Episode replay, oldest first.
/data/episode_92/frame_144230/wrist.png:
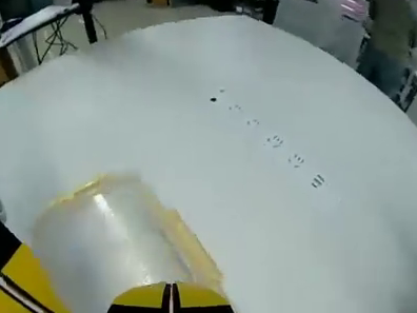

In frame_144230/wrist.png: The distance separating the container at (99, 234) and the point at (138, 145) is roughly 135 millimeters.
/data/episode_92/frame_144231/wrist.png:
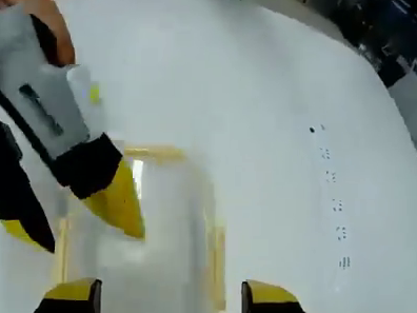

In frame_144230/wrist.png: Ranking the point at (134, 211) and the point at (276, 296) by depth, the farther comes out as the point at (134, 211).
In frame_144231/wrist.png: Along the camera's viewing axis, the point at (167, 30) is 382 millimeters out.
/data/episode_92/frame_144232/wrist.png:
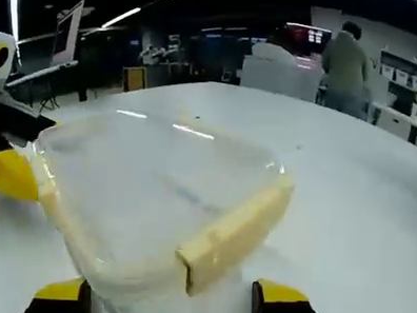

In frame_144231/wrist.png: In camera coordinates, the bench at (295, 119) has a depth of 346 millimeters.
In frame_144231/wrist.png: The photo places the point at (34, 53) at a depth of 51 millimeters.
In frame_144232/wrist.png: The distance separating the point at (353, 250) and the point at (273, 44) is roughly 2251 millimeters.
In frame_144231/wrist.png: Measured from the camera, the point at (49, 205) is 187 millimeters away.
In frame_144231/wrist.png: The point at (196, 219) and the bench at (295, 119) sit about 236 millimeters from each other.
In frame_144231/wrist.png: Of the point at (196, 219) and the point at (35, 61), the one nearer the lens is the point at (35, 61).
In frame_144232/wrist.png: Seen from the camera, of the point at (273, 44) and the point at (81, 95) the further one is the point at (273, 44).
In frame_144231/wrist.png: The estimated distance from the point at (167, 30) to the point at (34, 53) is 394 millimeters.
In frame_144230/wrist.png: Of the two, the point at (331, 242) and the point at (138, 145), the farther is the point at (138, 145).
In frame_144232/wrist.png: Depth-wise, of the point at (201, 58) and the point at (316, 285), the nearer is the point at (316, 285).
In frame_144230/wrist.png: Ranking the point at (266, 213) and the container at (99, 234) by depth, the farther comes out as the point at (266, 213).
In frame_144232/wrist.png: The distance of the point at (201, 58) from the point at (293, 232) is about 5744 millimeters.
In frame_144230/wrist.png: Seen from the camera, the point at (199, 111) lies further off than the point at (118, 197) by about 115 millimeters.
